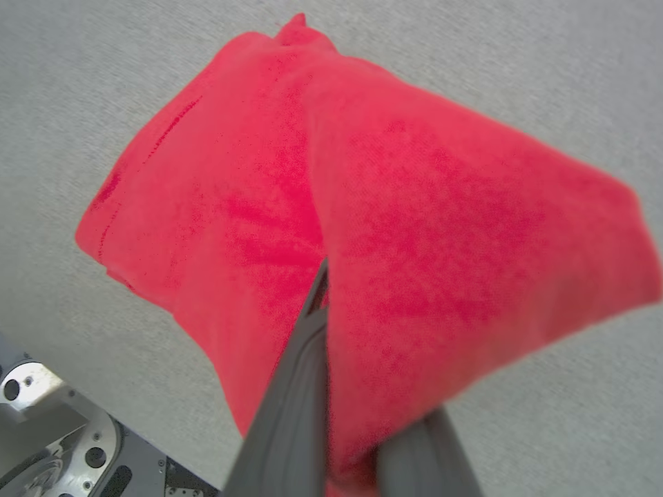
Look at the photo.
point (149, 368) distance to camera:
228 millimetres
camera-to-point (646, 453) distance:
204 millimetres
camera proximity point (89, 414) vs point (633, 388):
point (633, 388)
